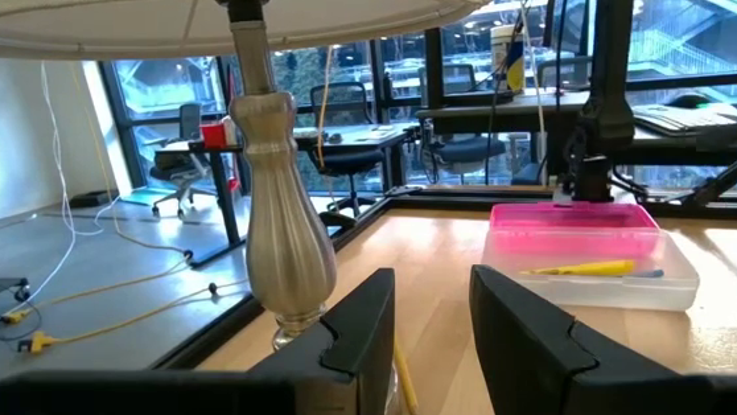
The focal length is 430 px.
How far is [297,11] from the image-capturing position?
30.9cm

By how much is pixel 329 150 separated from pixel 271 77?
178.7 cm

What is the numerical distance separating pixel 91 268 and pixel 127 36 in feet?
10.414

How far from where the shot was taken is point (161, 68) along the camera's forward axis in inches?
176.81

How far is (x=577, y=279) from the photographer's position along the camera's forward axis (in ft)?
1.382

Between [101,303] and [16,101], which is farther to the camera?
[16,101]

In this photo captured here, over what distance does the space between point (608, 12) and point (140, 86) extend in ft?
16.157

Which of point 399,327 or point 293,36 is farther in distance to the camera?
point 399,327

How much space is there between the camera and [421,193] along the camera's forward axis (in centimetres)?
83.9

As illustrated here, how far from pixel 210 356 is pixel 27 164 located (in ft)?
16.121

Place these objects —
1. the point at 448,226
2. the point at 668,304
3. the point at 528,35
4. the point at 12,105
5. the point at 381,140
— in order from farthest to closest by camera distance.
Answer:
1. the point at 12,105
2. the point at 381,140
3. the point at 528,35
4. the point at 448,226
5. the point at 668,304

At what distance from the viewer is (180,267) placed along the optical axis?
9.245 ft

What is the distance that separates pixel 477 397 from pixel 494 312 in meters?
0.302

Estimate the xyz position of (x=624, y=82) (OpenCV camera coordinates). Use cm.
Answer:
(36.5, -17.8, 58.6)

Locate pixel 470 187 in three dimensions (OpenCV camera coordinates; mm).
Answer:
(203, -40, 836)

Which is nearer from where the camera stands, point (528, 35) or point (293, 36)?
point (293, 36)

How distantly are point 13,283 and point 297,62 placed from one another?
240.1cm

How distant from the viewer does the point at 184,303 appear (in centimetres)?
235.6

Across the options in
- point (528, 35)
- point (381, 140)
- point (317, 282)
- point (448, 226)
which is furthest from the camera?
point (381, 140)

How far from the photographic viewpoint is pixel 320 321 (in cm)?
7.3

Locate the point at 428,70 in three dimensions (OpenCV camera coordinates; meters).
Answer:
(0.157, -0.355, 1.105)

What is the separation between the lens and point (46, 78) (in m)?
4.343

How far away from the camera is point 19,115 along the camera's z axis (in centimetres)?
415.0
